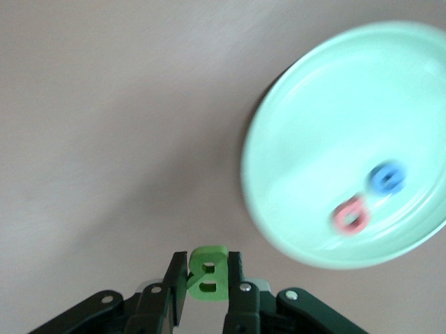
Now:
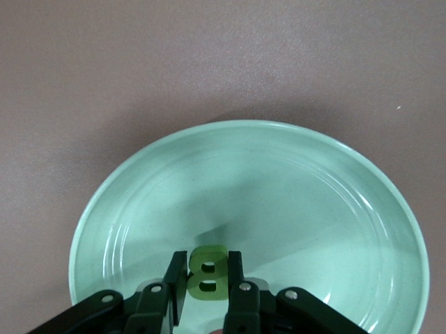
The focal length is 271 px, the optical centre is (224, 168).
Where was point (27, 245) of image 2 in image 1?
[193, 179]
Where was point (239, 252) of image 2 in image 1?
on the gripper
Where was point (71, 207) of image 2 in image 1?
[222, 139]
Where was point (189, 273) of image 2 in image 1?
on the gripper
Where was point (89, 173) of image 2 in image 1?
[232, 108]
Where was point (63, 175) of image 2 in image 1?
[213, 116]
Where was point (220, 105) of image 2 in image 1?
[320, 29]
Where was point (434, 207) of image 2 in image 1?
out of view
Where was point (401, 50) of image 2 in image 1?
out of view
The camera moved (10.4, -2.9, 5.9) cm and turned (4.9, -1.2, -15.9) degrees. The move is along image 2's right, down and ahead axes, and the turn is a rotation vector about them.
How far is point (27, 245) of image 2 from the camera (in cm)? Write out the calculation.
Same point in image 1: (193, 179)
Lens distortion: small
With the camera's turn undone = (193, 179) rotated by (-4.9, 1.2, 15.9) degrees = (193, 194)
Parallax in x = 193 − 27 = 166 px
Pixels from centre = 193 − 224 = -31 px
Depth = (focal length × move right − pixels from centre × move ahead) ÷ parallax = (271 × 10.4 − (-31) × 5.9) ÷ 166 = (2818.4 − (-182.9)) ÷ 166 = 3001.3 ÷ 166 = 18.1 cm
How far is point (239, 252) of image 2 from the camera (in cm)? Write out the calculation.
Same point in image 1: it moves with the camera, so can't triangulate
Estimated depth ≈ 15.5 cm
